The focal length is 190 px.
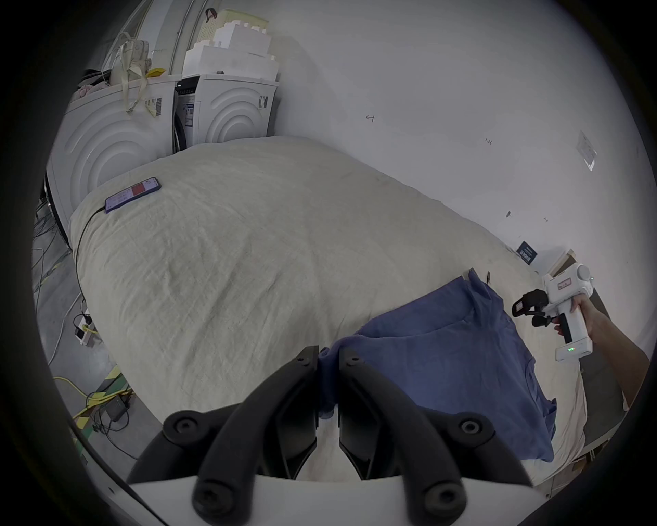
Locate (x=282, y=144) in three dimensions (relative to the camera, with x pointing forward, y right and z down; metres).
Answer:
(0.772, -0.217, -0.551)

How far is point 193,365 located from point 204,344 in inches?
1.14

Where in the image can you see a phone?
[131,194]

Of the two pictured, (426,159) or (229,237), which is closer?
(229,237)

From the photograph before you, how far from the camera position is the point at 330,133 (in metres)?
1.012

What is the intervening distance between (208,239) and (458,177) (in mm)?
1163

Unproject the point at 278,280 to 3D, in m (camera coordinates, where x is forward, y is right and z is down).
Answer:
(0.276, -0.074, 0.025)

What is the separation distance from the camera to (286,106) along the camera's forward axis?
994mm

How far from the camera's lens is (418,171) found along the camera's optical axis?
0.939m

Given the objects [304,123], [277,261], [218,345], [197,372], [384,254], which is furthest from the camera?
[304,123]

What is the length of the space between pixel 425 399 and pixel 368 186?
667 mm

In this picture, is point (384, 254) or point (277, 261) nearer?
point (277, 261)

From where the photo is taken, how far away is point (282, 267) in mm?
295

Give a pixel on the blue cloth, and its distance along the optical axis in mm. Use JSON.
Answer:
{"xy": [444, 355], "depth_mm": 244}

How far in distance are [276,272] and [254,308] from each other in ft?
0.227

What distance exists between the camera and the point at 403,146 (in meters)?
0.895

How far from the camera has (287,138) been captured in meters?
0.907

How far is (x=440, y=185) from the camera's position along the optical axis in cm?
92.2

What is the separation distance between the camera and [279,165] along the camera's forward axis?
57.1 centimetres
